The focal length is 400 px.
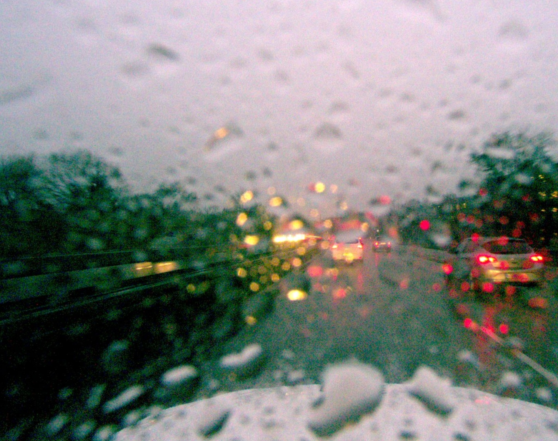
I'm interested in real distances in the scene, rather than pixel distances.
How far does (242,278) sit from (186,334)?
20.5 feet

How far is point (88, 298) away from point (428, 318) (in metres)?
5.29

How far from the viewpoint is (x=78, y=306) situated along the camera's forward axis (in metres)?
4.88

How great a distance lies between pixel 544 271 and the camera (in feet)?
26.1

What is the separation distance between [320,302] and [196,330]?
334 cm

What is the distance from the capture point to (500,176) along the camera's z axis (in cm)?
2677

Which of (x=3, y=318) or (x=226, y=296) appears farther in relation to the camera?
(x=226, y=296)

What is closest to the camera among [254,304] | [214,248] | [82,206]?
[254,304]

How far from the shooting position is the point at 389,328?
20.5 ft

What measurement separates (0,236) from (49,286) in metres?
22.5

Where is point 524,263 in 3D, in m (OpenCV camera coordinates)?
(5.56, 0.96, 8.11)

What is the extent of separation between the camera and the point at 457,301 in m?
8.29

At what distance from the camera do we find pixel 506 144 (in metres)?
25.5

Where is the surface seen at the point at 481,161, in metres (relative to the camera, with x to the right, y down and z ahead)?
(14.78, -4.27, 26.84)

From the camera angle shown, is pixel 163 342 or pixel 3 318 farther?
pixel 163 342

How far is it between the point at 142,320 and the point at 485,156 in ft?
91.9

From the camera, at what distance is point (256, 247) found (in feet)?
44.5

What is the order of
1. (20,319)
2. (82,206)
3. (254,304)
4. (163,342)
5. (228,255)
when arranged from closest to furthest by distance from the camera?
(20,319)
(163,342)
(254,304)
(228,255)
(82,206)

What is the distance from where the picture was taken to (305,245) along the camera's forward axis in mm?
32069

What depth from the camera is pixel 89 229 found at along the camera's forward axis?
42.2 meters

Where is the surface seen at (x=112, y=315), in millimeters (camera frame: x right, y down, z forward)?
(-1934, 1133, 5131)

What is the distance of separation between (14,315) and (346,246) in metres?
16.7

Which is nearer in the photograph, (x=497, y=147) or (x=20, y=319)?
(x=20, y=319)
